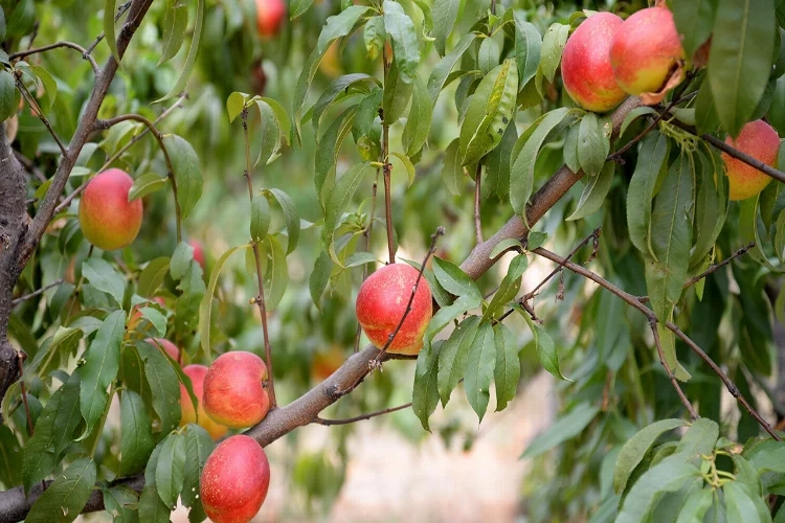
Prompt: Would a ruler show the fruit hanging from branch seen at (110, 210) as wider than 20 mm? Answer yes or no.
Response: yes

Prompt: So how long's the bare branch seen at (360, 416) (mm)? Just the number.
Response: 75

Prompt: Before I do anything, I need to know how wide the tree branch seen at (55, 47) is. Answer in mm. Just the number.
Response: 5

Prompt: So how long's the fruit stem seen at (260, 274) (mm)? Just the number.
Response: 234

